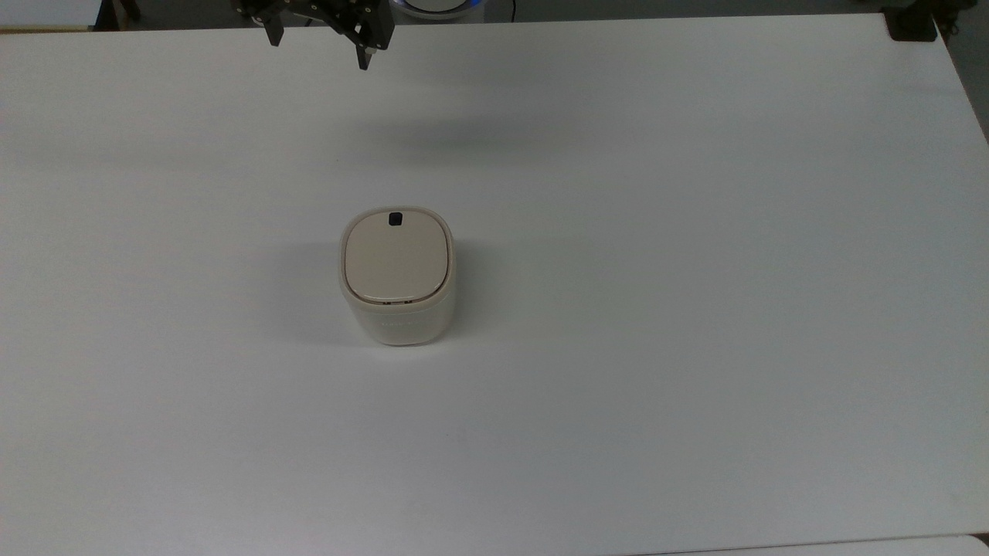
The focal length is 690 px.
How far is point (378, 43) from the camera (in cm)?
64.6
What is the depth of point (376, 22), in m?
0.618
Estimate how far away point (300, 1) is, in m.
0.618
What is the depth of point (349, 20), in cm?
63.5
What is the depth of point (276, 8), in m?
0.628
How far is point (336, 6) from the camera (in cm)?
61.3
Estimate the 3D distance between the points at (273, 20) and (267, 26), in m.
0.009
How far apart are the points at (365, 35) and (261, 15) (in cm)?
10.1
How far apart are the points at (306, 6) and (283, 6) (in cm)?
1.9
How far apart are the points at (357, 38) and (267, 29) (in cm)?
9.7
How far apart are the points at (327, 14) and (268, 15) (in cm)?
7.3
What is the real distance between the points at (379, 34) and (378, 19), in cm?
1.9
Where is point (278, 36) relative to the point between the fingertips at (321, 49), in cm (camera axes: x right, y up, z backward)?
-4.2, 1.0, 0.7
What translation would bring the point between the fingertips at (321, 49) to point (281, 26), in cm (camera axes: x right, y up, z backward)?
-3.9, 2.1, 0.5
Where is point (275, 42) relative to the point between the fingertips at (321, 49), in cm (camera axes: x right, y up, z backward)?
-4.4, 0.3, 0.8
